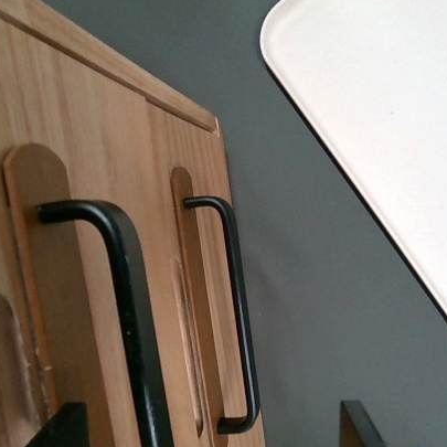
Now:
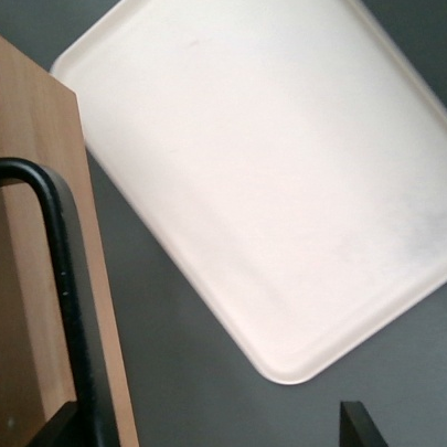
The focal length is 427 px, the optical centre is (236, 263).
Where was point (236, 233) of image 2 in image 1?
out of view
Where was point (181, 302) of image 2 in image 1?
[388, 274]
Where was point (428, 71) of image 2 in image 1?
out of view
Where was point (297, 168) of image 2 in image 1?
out of view
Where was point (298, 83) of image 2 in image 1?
out of view
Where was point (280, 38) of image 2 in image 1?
out of view
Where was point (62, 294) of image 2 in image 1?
moved
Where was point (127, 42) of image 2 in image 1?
out of view
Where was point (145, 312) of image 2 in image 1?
[346, 282]
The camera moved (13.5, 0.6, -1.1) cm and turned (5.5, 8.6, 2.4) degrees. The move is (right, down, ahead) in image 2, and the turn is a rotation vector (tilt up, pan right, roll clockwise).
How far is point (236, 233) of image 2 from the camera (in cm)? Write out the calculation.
Same point in image 1: out of view, so can't triangulate
Depth by eye ≈ 40.6 cm
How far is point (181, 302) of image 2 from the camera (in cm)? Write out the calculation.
Same point in image 1: (388, 274)
Lens distortion: small
Corrected for the turn = (388, 274) rotated by (-5.5, -8.6, -2.4) degrees = (321, 309)
Parallax in x = 321 - 181 = 140 px
Pixels from centre = 321 - 236 = 85 px
Depth = (focal length * move right - pixels from centre * move ahead) / parallax = (427 * 13.5 - 85 * (-1.1)) / 140 = (5764.5 - (-93.5)) / 140 = 5858 / 140 = 41.8 cm
